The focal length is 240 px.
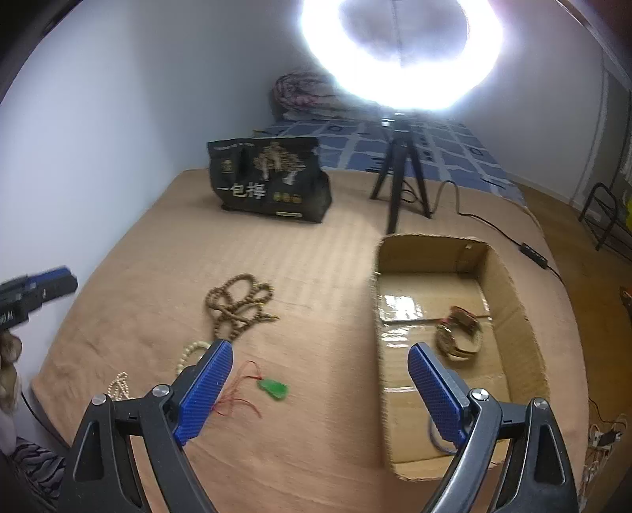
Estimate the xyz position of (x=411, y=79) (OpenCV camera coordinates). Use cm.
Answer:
(12.4, -25.6, 22.7)

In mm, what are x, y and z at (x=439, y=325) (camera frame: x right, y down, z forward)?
(138, 58, 245)

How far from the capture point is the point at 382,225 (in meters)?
0.409

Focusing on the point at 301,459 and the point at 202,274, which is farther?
the point at 202,274

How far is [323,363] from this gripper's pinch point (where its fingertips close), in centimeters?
14.1

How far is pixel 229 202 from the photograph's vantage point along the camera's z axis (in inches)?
18.07

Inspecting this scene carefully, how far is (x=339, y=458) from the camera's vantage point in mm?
185

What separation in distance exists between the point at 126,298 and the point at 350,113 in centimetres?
109.8

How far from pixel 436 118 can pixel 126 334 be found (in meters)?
1.622

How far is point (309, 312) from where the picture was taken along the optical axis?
30.2 centimetres

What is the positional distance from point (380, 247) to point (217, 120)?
0.790m

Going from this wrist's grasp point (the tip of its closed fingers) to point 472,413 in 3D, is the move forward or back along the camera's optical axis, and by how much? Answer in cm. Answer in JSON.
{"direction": "back", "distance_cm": 6.9}

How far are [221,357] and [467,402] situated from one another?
0.101 meters

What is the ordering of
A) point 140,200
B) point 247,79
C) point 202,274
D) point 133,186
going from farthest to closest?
point 247,79 → point 140,200 → point 133,186 → point 202,274

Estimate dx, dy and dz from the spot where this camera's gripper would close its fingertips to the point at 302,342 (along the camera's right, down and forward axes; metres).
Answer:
(-0.019, 0.043, 0.145)

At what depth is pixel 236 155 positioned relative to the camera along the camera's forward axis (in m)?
0.392

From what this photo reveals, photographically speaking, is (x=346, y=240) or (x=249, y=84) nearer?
(x=346, y=240)

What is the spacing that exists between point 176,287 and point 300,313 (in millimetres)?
210

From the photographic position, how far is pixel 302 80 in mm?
836

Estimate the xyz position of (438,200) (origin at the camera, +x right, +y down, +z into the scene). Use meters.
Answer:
(0.259, -0.157, 0.460)

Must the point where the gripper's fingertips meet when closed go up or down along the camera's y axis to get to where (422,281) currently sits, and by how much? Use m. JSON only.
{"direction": "up", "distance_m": 0.025}

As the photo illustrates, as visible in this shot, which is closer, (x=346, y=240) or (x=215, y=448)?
(x=215, y=448)

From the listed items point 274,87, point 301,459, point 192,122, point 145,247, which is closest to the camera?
point 301,459

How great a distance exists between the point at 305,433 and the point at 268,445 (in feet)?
0.134

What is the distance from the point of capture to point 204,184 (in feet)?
1.881

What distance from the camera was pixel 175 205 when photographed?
517 mm

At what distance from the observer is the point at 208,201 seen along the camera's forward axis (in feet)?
1.682
